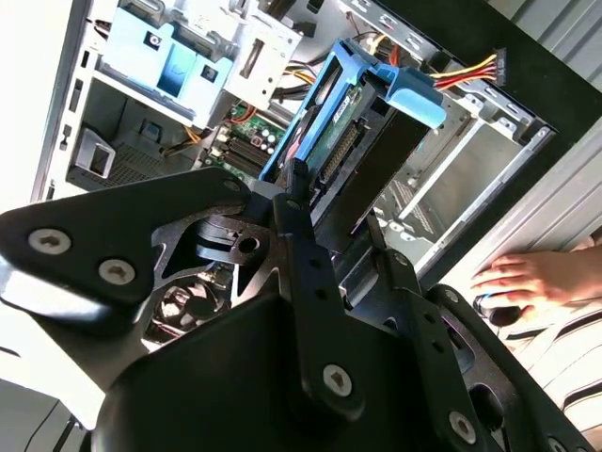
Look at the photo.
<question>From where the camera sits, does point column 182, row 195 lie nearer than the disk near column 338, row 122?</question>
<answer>Yes.</answer>
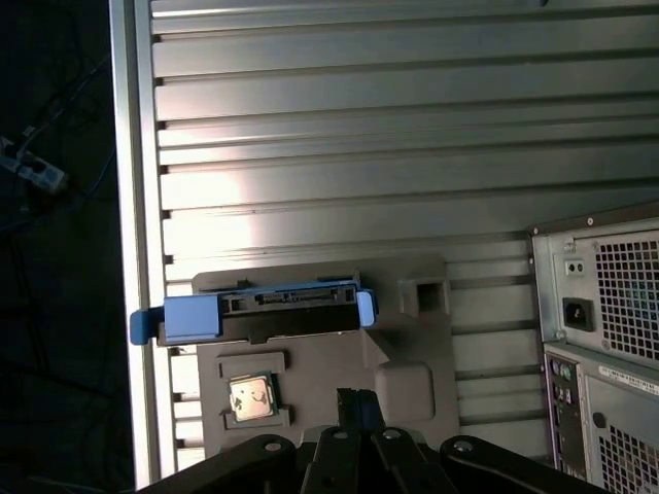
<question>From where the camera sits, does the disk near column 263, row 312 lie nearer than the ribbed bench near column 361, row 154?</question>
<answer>Yes.</answer>
